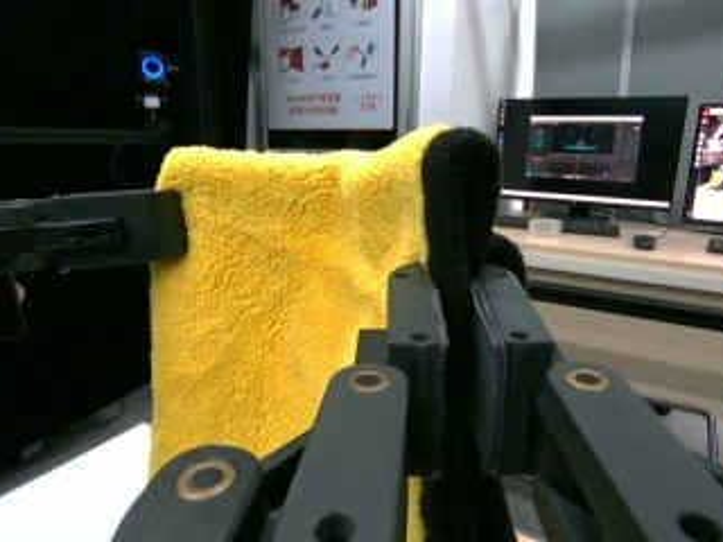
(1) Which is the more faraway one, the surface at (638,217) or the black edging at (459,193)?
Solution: surface at (638,217)
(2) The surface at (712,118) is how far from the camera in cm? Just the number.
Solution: 135.8
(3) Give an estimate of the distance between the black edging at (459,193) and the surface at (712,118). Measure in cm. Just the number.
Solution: 168.2
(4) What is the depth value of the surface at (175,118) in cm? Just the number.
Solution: 159.6
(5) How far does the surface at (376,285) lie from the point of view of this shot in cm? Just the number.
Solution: 14.7
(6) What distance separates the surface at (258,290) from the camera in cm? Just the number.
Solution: 17.1
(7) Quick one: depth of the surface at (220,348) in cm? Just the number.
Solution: 17.5
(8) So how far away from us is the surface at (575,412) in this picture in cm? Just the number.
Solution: 5.9
